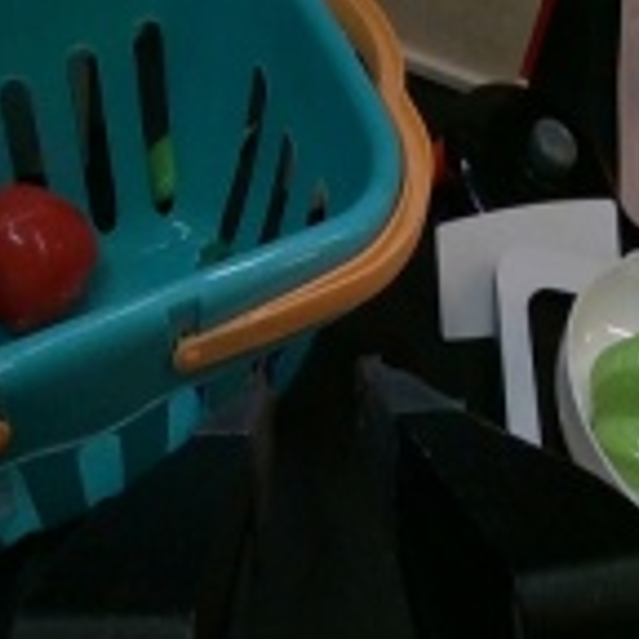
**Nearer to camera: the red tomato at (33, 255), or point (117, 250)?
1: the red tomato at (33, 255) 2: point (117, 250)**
1: the red tomato at (33, 255)

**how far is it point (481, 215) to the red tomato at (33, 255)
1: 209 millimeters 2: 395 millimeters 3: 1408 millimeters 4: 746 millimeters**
1: 209 millimeters

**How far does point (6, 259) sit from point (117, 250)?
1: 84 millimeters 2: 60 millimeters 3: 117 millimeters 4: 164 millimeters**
2: 60 millimeters

